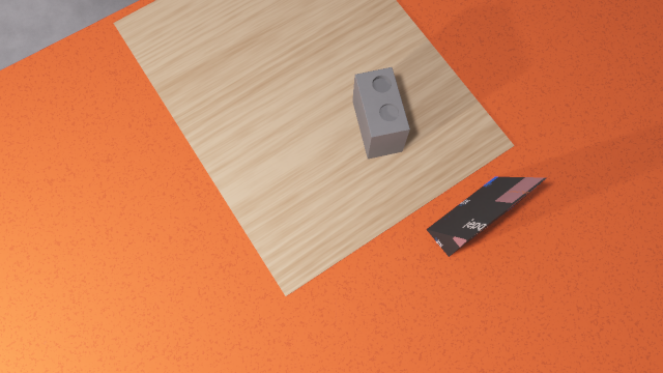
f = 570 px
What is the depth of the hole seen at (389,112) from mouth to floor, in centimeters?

0.4 cm

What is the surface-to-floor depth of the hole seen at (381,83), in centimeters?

0.6 cm

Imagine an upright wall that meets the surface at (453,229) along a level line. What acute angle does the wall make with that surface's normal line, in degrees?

67°

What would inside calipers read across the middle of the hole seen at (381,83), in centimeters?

1.9 cm

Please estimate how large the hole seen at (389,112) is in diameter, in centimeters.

1.9 cm

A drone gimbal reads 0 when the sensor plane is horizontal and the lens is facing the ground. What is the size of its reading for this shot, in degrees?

17°

